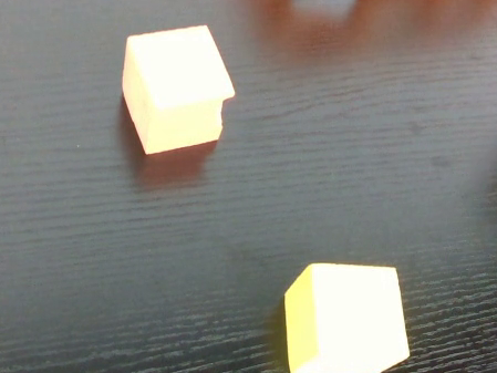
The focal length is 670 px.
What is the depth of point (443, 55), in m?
0.381
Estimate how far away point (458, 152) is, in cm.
35.3
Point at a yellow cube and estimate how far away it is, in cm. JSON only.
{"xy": [345, 325], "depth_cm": 25.5}
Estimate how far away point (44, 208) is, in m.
0.292
